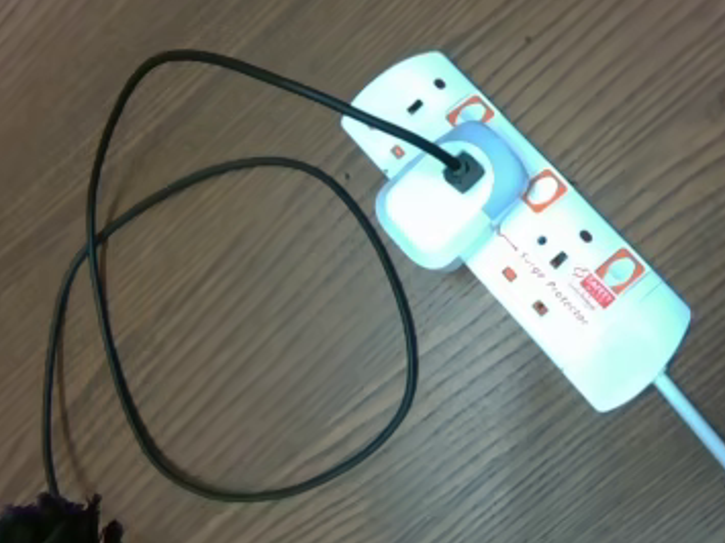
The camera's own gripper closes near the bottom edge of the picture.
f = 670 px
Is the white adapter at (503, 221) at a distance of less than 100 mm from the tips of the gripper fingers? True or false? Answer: False.
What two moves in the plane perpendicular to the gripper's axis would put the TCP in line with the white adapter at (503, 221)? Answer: 38 mm right, 34 mm down.
